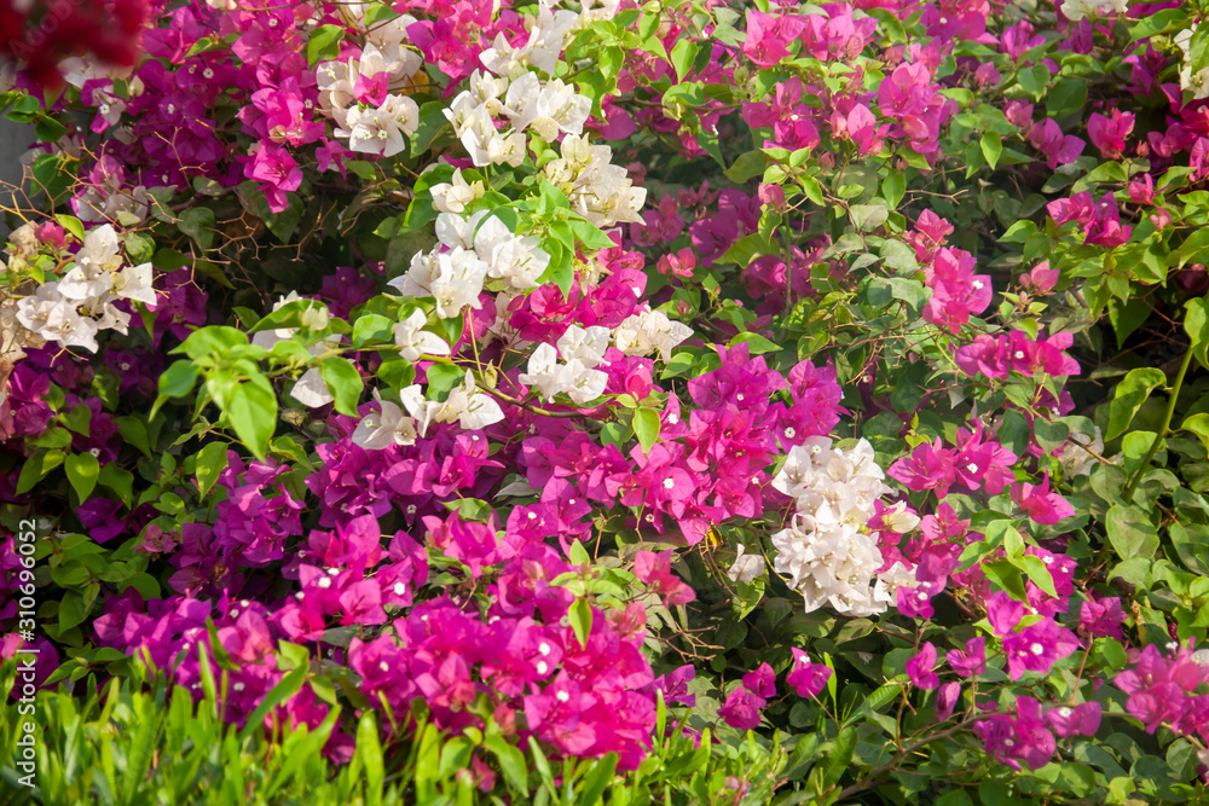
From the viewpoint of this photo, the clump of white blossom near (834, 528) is 1023 millimeters away.
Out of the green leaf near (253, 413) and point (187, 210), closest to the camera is the green leaf near (253, 413).
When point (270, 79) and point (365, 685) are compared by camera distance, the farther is point (270, 79).
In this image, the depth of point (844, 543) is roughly 1018 millimeters.
